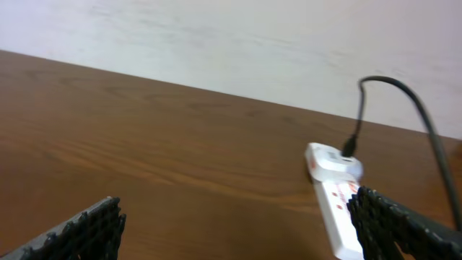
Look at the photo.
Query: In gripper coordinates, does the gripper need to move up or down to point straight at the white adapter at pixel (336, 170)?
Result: down
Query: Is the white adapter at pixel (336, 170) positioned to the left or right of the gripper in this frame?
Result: right
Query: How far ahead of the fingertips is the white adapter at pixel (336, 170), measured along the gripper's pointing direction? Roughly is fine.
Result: 20 centimetres
